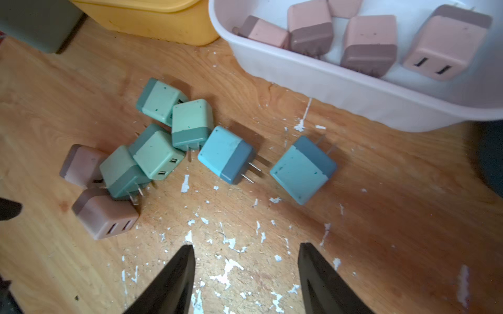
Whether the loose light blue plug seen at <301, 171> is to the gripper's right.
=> yes
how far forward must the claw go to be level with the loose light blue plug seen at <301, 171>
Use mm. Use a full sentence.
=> Along the tool axis, the loose light blue plug seen at <301, 171> sits beyond the tool tip by 68 mm.
